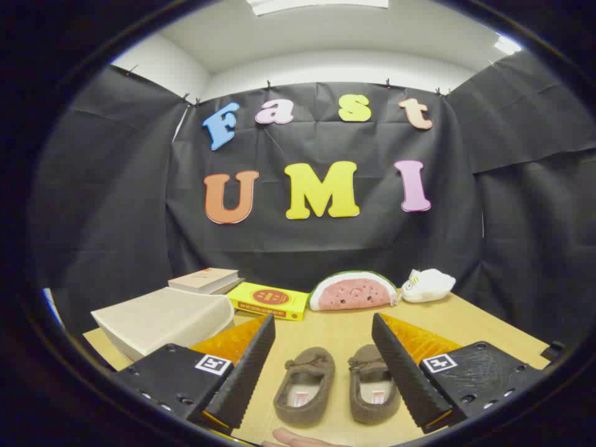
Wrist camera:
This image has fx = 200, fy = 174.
pixel (320, 85) depth (from camera) (mm): 1035
the small white plush at (428, 285) depth (from camera) (mm): 530
the yellow box at (267, 300) depth (from camera) (mm): 608
the watermelon-slice plush at (352, 290) depth (from camera) (mm): 588
pixel (267, 180) depth (from camera) (mm): 1041
pixel (352, 301) depth (from camera) (mm): 580
